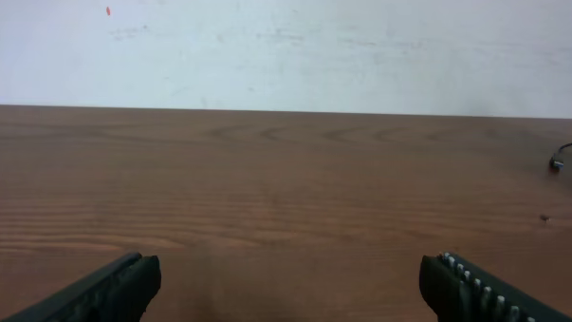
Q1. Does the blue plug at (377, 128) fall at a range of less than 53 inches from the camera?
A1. I can't spot any blue plug.

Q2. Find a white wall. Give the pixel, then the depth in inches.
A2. (290, 47), 22 inches

